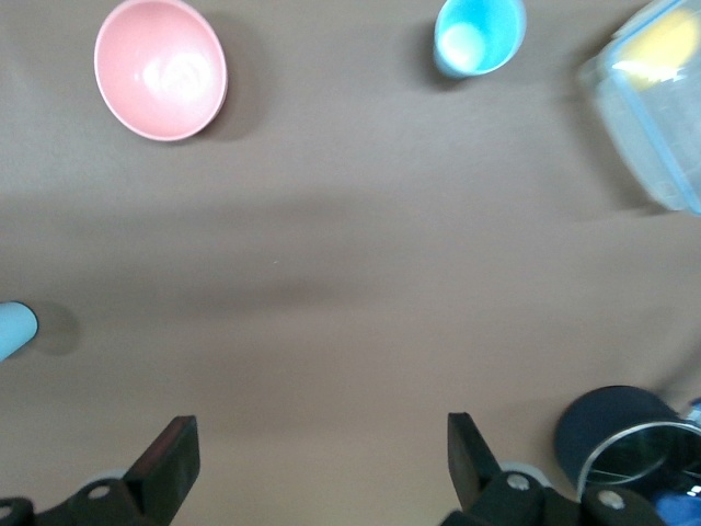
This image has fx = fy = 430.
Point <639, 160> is 5 cm above the table.
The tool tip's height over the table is 36 cm.
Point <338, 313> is 0 cm above the table.
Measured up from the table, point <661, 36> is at 6 cm.
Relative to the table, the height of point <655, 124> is 6 cm.
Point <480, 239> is 0 cm above the table.
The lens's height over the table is 50 cm.
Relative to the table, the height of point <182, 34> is 2 cm.
